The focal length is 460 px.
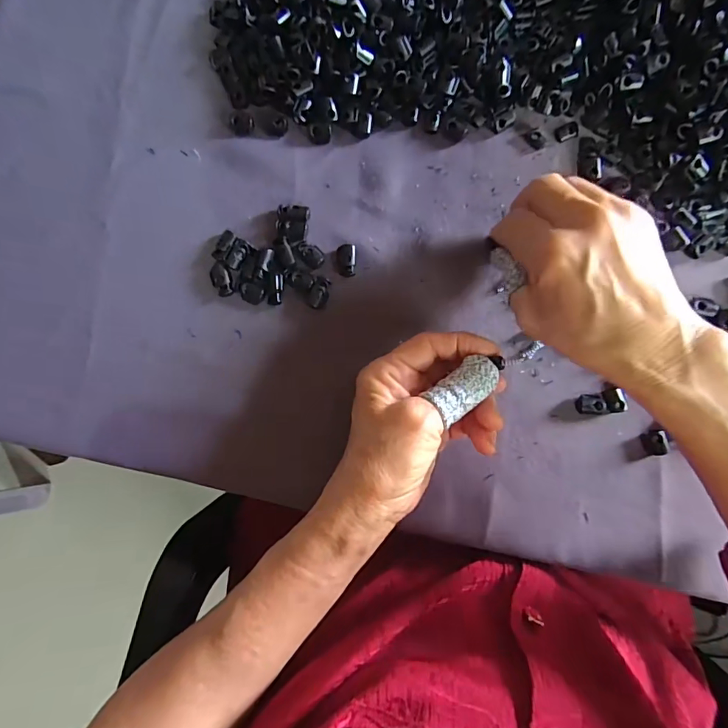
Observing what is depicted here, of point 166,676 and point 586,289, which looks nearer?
point 586,289

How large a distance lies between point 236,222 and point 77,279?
114mm

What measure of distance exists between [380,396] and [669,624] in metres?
0.33

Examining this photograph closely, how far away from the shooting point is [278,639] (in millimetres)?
246

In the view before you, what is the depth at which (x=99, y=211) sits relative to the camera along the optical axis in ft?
1.03

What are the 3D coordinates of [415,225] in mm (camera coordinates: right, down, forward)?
(34, -92, 304)

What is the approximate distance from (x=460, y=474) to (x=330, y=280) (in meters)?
0.15

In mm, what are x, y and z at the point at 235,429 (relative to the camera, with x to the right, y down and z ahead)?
(-82, 42, 293)

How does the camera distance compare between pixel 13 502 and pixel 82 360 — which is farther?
pixel 13 502

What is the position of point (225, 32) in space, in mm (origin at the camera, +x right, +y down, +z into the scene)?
(-96, -230, 318)

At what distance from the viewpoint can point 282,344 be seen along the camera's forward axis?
11.83 inches

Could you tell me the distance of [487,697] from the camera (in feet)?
0.73

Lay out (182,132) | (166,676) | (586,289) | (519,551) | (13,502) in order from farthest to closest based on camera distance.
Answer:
(13,502)
(182,132)
(519,551)
(166,676)
(586,289)

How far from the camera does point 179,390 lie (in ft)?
0.98

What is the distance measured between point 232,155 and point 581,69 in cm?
23.5

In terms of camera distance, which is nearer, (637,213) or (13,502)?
(637,213)

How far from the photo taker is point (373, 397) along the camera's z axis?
24.3cm

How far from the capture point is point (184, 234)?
310 millimetres

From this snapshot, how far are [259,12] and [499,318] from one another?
0.849ft

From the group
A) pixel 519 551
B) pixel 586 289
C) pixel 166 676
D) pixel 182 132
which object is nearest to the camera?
pixel 586 289

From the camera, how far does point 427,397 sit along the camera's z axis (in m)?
0.24

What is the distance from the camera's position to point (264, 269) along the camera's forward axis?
296 mm

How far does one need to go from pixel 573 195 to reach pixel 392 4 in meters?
0.18
